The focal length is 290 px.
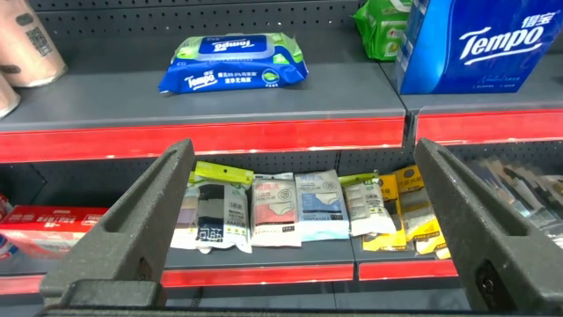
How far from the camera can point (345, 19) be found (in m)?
0.580

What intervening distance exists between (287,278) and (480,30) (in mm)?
595

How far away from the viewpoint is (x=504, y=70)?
37.0 cm

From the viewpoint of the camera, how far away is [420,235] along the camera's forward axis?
27.20 inches

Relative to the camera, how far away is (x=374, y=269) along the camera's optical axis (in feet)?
2.218

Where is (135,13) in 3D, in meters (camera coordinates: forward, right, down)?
(0.555, -0.276, -0.276)

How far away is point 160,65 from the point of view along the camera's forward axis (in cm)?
48.5

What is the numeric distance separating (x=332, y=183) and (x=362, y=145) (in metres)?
0.424

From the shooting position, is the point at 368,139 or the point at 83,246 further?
the point at 368,139

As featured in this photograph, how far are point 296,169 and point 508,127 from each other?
20.06 inches

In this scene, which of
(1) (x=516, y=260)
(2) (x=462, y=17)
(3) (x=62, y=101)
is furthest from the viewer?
(3) (x=62, y=101)

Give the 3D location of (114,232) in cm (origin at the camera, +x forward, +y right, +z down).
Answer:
(7.9, -4.5, 2.0)

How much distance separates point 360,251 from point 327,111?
17.71 inches

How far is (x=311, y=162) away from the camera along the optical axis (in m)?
0.802

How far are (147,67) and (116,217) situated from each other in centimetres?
46.4

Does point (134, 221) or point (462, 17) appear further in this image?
point (462, 17)

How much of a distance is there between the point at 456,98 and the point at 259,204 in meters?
0.495

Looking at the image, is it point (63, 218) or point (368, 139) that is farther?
point (63, 218)

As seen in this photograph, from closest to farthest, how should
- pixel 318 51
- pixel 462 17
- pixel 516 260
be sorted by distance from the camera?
pixel 516 260, pixel 462 17, pixel 318 51

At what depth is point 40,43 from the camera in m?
0.426

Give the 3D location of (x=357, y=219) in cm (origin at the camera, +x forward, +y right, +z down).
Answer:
(70.3, 18.8, 15.0)

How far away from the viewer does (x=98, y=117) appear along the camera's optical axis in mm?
368

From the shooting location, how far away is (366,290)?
3.077 feet
